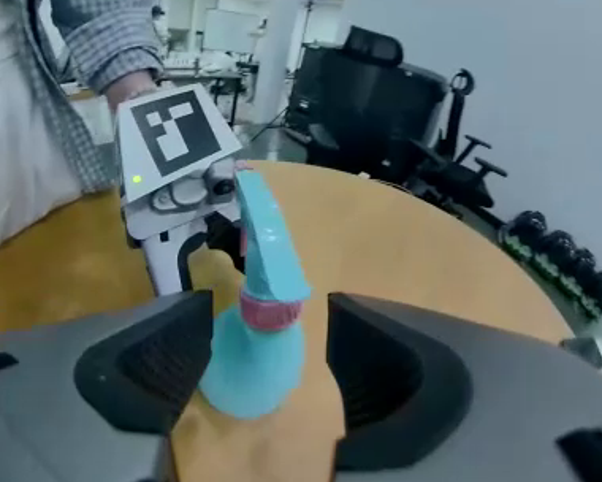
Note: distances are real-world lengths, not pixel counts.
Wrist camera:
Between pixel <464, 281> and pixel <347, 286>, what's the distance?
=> 23.8cm
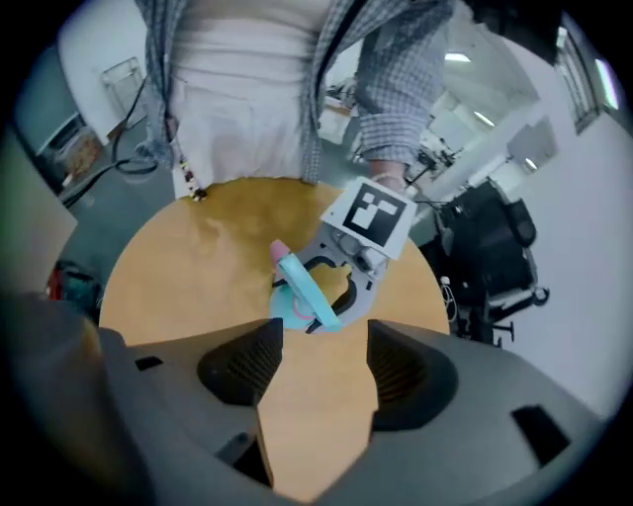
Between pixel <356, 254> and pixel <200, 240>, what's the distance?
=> 30.5cm
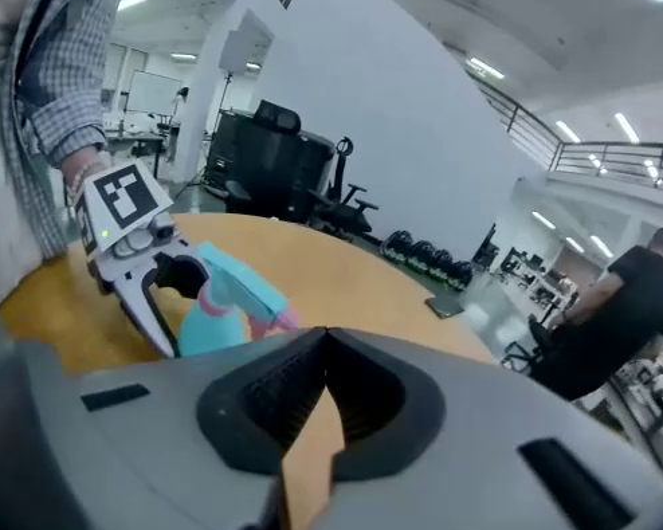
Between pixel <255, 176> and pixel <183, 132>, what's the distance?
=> 180.2cm
